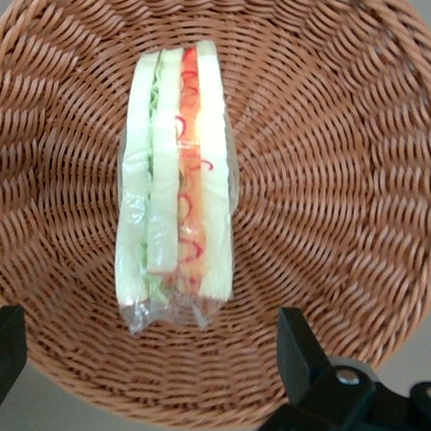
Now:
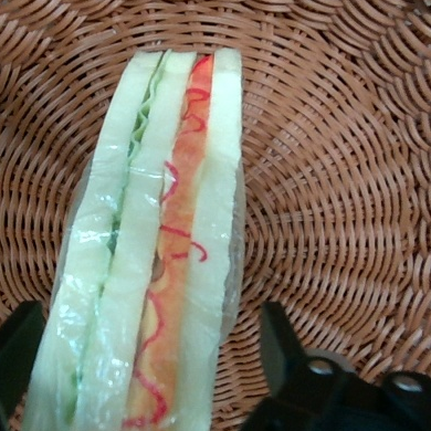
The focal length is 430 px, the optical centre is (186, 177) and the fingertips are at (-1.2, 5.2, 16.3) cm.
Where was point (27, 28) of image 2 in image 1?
[62, 51]
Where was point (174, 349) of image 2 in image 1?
[201, 219]
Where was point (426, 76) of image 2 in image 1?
[346, 37]
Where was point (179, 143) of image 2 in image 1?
[182, 103]
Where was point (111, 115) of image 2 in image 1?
[132, 95]
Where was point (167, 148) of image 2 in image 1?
[175, 108]
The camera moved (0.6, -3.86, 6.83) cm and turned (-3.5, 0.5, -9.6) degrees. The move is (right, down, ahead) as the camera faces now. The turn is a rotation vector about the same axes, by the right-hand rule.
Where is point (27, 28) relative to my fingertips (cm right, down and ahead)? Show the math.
Same point in image 1: (62, 51)
Lens distortion: small
Corrected for the turn = (62, 51) rotated by (3.5, -0.5, 9.6) degrees = (81, 2)
Disparity in x = 81 - 27 = 54 px
Pixels from centre = 81 - 186 = -105 px
Depth = (focal length * move right - pixels from centre * move ahead) / disparity = (430 * 0.6 - (-105) * 6.83) / 54 = (258 - (-717.15)) / 54 = 975.15 / 54 = 18.1 cm
Right of the camera = (x - centre x) * depth / focal length = (27 - 186) * 18.1 / 430 = -6.7 cm
Down from the camera = (y - centre y) * depth / focal length = (28 - 177) * 18.1 / 430 = -6.3 cm
From the fingertips = (right, down, depth) - fingertips = (-6.7, -6.3, 18.1) - (-1.2, 5.2, 16.3) = (-5.5, -11.5, 1.8) cm
Is that point where the fingertips would close? no
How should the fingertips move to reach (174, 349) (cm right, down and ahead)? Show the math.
Same point in image 1: (201, 219)
Lens distortion: small
Corrected for the turn = (201, 219) rotated by (3.5, -0.5, 9.6) degrees = (192, 194)
Disparity in y = 194 - 349 = -155 px
Pixels from centre = 194 - 177 = 17 px
Depth = (focal length * move down - pixels from centre * move ahead) / disparity = (430 * (-3.86) - 17 * 6.83) / (-155) = (-1659.8 - 116.11) / (-155) = -1775.91 / (-155) = 11.5 cm
Right of the camera = (x - centre x) * depth / focal length = (174 - 186) * 11.5 / 430 = -0.3 cm
Down from the camera = (y - centre y) * depth / focal length = (349 - 177) * 11.5 / 430 = 4.6 cm
From the fingertips = (right, down, depth) - fingertips = (-0.3, 4.6, 11.5) - (-1.2, 5.2, 16.3) = (0.9, -0.6, -4.8) cm
Is that point where the fingertips would close? maybe
